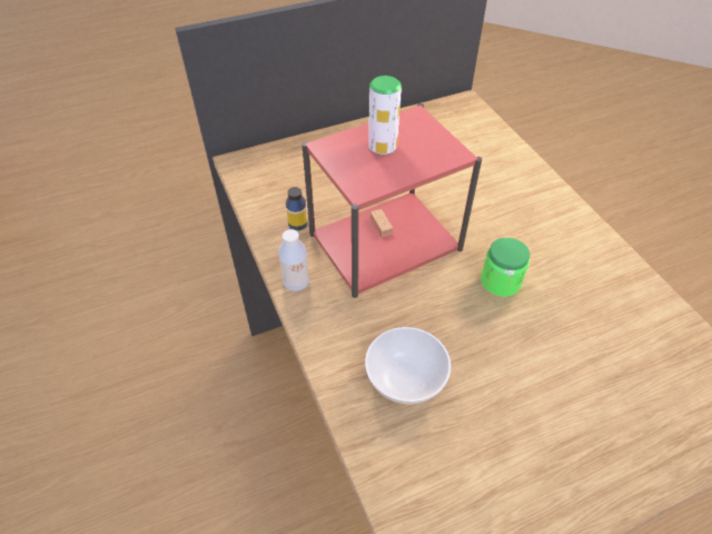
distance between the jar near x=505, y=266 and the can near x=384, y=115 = 364 mm
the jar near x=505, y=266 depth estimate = 1087 mm
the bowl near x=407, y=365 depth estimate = 1048 mm
